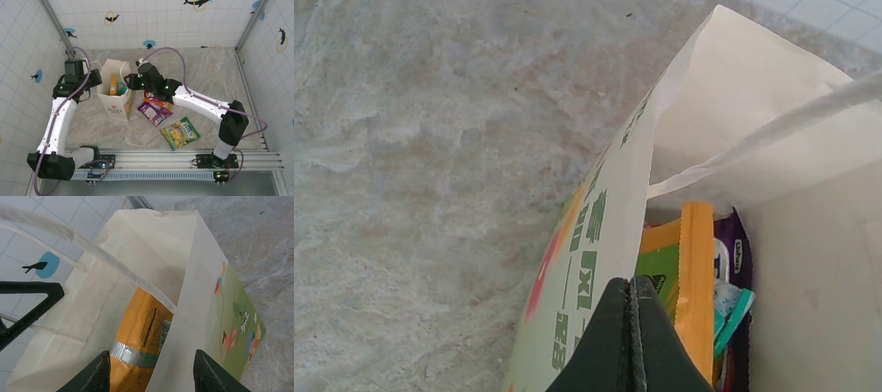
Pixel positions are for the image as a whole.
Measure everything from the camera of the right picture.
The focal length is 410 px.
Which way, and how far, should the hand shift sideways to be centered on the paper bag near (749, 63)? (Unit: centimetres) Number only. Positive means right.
+5
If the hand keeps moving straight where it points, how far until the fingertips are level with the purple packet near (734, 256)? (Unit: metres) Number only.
0.12
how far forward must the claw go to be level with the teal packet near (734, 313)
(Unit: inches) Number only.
4
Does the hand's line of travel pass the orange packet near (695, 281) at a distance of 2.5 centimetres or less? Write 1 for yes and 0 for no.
0
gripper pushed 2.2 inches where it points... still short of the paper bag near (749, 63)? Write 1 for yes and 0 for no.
1
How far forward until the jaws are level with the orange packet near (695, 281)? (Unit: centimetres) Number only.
6
